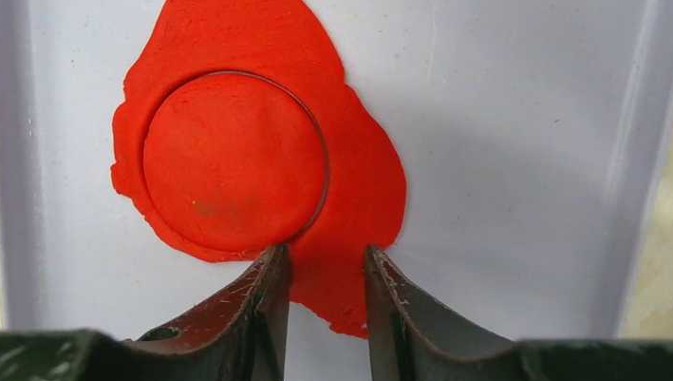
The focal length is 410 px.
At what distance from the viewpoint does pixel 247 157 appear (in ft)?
0.466

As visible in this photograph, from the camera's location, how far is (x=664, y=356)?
0.109ft

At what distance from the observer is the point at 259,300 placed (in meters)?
0.097

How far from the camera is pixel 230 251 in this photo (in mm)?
150

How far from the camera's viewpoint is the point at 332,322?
0.509ft

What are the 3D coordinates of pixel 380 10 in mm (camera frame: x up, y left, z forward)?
(59, -14, 135)

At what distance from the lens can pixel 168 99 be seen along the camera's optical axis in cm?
14.1

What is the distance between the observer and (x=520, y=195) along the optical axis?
0.473 ft

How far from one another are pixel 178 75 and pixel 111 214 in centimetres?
5.8

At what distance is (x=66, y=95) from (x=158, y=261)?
0.068m

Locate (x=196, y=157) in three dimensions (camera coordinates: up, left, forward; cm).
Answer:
(1.2, 4.9, 14.3)

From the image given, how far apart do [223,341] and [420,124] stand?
99 millimetres

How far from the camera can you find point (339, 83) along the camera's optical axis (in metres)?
0.139

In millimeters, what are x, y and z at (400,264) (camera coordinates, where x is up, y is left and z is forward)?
(-27, -23, 150)

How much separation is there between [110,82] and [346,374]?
139 mm

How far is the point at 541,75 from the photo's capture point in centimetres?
13.7

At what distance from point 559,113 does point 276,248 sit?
106 millimetres

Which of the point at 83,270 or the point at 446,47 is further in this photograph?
the point at 83,270

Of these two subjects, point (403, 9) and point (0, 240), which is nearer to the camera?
point (403, 9)

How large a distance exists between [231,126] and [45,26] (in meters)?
0.073
